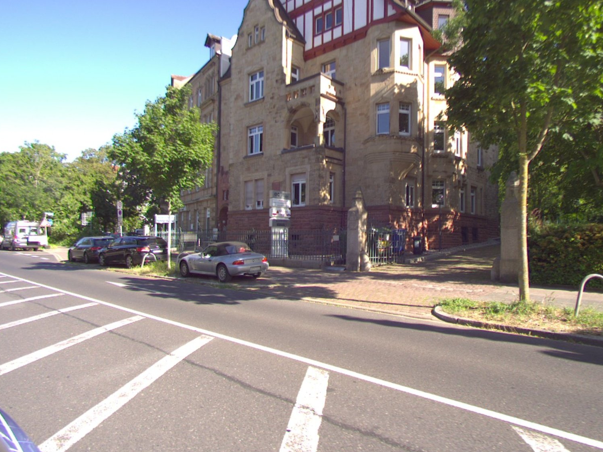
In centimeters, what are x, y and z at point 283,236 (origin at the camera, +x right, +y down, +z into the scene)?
(-86, 52, 2016)

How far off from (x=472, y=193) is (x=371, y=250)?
15.4 metres

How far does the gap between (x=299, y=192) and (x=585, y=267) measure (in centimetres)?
1572

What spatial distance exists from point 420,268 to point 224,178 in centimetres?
1865

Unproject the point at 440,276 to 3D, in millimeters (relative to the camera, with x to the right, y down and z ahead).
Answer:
(5144, 1804, 14558)

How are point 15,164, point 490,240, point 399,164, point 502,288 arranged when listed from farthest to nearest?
1. point 15,164
2. point 490,240
3. point 399,164
4. point 502,288

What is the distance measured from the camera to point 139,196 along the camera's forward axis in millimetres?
61555

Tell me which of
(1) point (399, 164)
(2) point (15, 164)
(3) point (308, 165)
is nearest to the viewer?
(1) point (399, 164)

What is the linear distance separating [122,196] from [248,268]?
207ft

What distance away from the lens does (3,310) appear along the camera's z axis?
28.6ft

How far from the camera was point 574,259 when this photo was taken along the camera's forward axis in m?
10.3

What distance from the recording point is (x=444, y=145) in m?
28.2

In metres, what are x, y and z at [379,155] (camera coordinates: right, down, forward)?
(4.26, -3.71, 21.52)

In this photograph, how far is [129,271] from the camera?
62.9 feet

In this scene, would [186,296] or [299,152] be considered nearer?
[186,296]

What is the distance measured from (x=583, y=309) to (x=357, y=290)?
5.98 meters

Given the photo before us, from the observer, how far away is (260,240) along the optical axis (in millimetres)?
25505

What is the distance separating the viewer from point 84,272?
68.2ft

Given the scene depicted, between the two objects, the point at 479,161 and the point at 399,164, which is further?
the point at 479,161

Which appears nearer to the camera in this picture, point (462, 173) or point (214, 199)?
point (462, 173)

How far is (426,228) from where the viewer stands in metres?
24.2

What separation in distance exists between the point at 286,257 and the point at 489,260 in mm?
9933

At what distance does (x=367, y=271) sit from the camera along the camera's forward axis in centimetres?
1518
